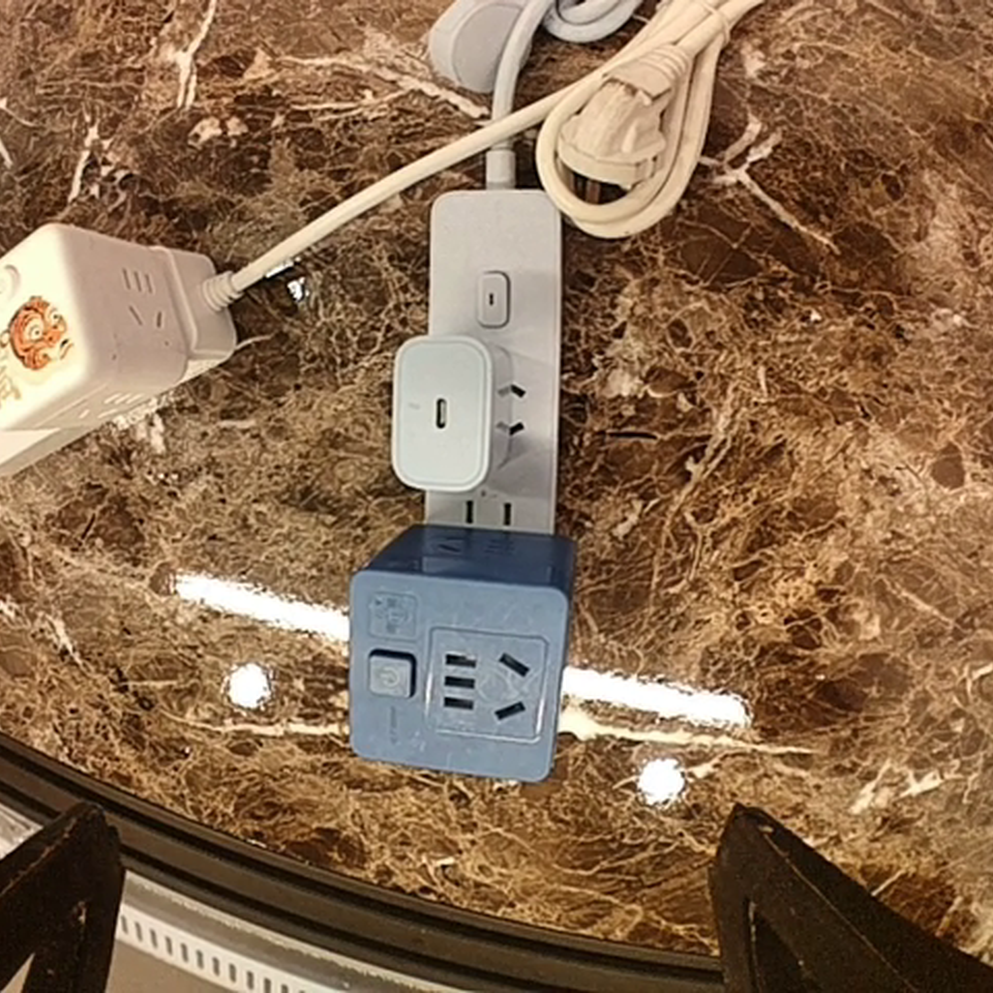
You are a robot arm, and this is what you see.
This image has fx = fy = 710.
Given the blue cube socket and the plug seen at (452, 381), the closer one to the gripper is the blue cube socket.
